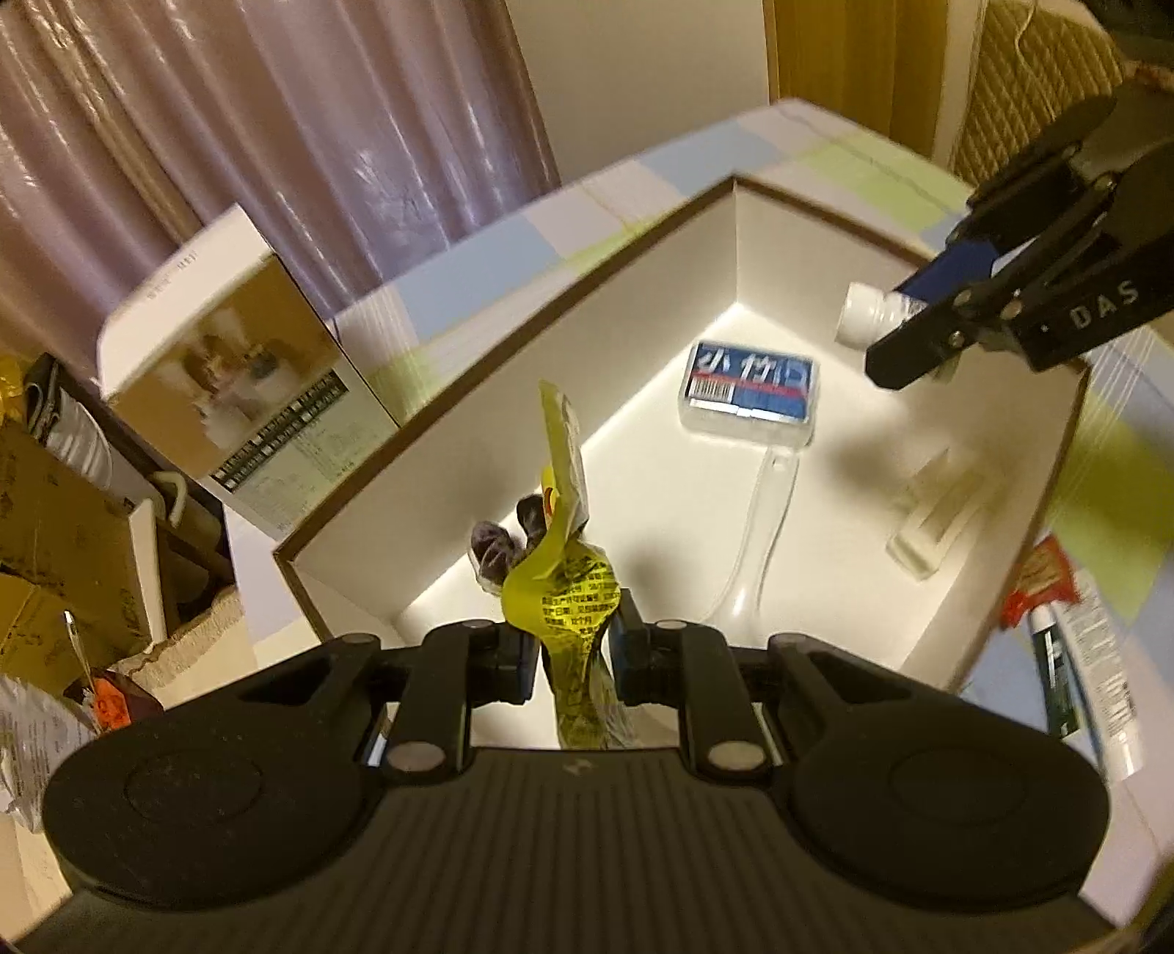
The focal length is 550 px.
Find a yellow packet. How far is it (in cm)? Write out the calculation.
Position in the image: (560, 594)
Opposite edges: (513, 567), (608, 562)
Size in pixels = sqrt((608 - 513)**2 + (567 - 562)**2) = 95 px
Real size ~ 2.3 cm
Distance = focal length * real size / size in pixels = 550 * 2.3 / 95 = 13.3 cm
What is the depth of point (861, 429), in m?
0.319
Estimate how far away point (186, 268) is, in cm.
26.0
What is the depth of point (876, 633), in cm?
25.6
